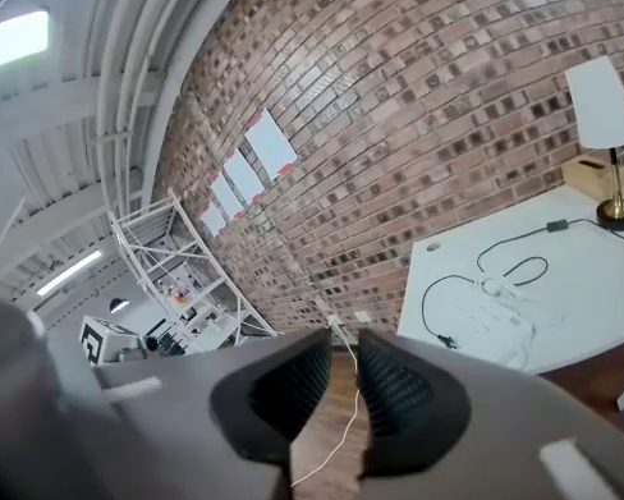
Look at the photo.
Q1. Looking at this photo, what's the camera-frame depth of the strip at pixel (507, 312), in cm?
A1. 26.3 centimetres

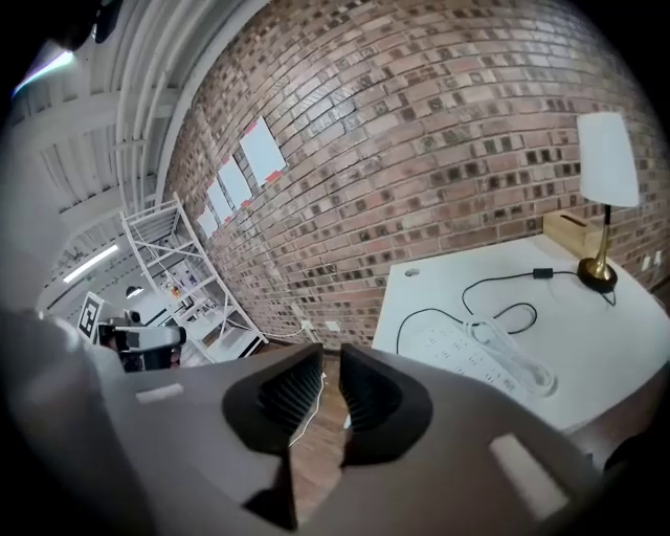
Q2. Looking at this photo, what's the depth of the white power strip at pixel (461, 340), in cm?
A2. 25.6 centimetres

